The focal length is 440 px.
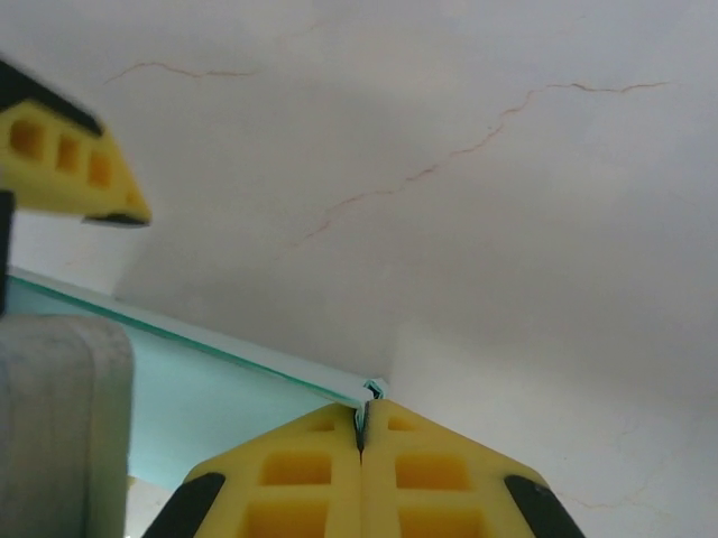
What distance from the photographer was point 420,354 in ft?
0.706

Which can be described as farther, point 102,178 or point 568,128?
point 568,128

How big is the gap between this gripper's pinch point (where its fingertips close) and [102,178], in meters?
0.115

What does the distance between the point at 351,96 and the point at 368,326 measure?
0.132 m

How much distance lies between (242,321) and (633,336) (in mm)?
192

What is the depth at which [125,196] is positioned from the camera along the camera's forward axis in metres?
0.149

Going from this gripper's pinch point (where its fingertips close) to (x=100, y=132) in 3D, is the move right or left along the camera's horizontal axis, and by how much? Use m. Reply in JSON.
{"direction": "left", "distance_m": 0.083}

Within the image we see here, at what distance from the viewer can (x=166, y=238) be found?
24.0 centimetres

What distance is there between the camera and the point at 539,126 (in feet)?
0.783

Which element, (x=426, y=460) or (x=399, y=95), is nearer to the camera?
(x=426, y=460)

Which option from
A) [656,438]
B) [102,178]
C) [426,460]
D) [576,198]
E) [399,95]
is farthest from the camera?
[399,95]

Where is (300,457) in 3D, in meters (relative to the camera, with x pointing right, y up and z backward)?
(-0.009, -0.031, -0.071)

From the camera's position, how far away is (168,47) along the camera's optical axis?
270 mm

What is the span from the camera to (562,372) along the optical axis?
0.208m

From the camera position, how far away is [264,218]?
239 millimetres

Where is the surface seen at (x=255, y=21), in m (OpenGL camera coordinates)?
(-0.063, 0.153, -0.270)

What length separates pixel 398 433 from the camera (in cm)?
7.7

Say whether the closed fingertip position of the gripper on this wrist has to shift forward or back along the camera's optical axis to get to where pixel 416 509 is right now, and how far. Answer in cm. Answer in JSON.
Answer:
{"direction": "back", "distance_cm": 3.5}

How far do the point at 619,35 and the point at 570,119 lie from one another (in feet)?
0.202

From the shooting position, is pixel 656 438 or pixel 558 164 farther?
pixel 558 164

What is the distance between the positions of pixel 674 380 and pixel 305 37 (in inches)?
10.60

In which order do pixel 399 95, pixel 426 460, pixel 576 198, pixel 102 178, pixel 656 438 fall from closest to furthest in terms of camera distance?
1. pixel 426 460
2. pixel 102 178
3. pixel 656 438
4. pixel 576 198
5. pixel 399 95

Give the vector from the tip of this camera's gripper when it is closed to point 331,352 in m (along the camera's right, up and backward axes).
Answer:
(-0.014, -0.008, -0.125)

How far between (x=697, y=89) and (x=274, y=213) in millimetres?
239

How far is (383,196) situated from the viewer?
0.236 metres

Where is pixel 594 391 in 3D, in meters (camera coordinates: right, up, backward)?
(0.111, -0.057, -0.205)
